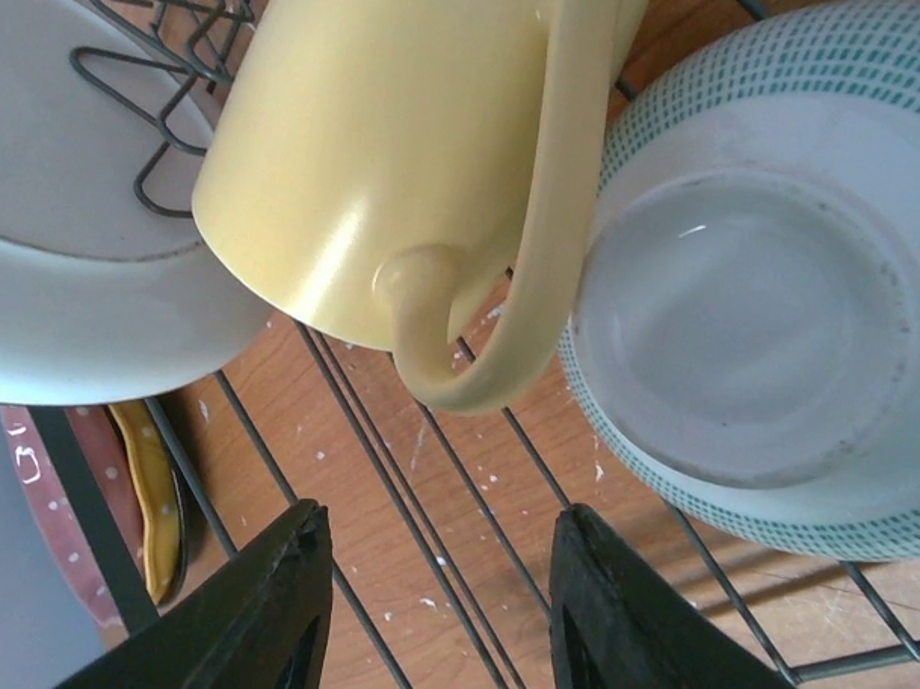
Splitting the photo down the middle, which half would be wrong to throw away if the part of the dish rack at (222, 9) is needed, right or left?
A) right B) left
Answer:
B
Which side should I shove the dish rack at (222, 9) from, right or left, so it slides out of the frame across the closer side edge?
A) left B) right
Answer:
B
